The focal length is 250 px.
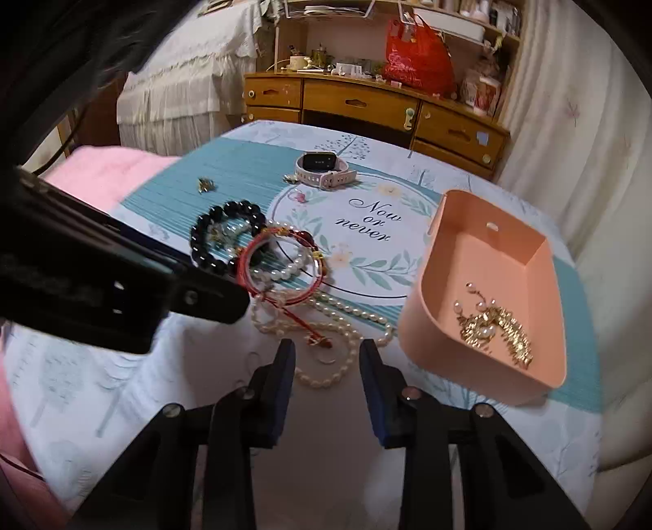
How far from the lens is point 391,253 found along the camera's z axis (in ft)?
0.710

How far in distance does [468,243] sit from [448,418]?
0.219 metres

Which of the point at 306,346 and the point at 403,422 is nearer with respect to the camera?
the point at 403,422

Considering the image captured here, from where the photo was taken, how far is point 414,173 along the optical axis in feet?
1.080

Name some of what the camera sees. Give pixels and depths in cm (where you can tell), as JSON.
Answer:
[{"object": "pearls", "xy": [352, 334], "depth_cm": 16.4}, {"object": "desk", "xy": [367, 102], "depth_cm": 77.9}, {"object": "watch", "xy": [324, 169]}]

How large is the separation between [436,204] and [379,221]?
9.8 centimetres

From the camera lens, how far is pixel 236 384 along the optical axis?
5.35 inches

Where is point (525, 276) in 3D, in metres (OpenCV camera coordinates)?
(0.220, -0.005, 0.212)

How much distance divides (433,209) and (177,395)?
31.0 centimetres

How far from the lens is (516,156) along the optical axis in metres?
0.532

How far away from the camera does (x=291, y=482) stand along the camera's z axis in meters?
0.103

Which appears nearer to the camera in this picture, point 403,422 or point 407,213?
point 403,422

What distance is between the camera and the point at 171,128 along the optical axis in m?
1.113

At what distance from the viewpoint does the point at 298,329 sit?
0.537 ft

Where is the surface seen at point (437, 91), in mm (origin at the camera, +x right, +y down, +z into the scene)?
(474, -812, 764)

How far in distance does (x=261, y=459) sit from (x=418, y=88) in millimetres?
1210

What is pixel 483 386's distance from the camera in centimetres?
13.0

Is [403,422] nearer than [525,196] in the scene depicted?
Yes
